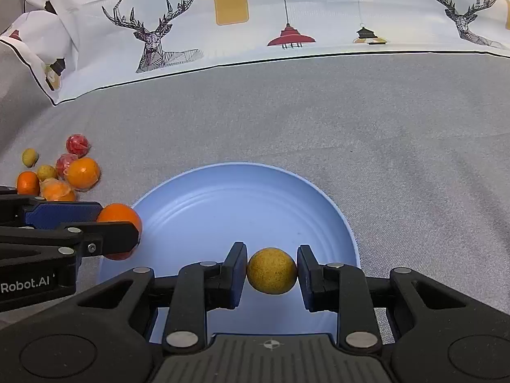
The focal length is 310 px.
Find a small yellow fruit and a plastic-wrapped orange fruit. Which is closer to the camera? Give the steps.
Small yellow fruit: pixel (272, 273), depth ≈ 12.4 cm
Plastic-wrapped orange fruit: pixel (27, 184), depth ≈ 28.0 cm
Depths: 12.4 < 28.0
Closer to the camera: small yellow fruit
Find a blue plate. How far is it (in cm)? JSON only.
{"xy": [195, 216], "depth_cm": 26.1}
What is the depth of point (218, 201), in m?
0.268
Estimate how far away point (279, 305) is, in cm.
20.3
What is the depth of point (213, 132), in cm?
34.6
